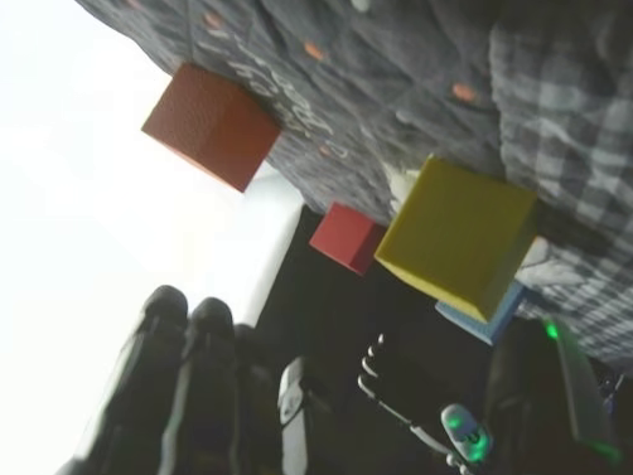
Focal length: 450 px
Query: The point at (x=493, y=248) closer than 37 centimeters to the lens?
Result: yes
Query: From the camera's point of view, is the point at (x=613, y=126) or the point at (x=464, y=267) farther away?
Result: The point at (x=464, y=267), by depth.
Query: What depth would a depth sensor at the camera report for the point at (x=542, y=42)?
Result: Estimated at 11.6 centimeters.
Query: For my depth test, please say which of the point at (x=627, y=48) and the point at (x=502, y=279) is the farther object.
Result: I'd go with the point at (x=502, y=279).
Query: What depth would a depth sensor at the camera report for the point at (x=399, y=0)?
Result: That's 13.7 centimeters.
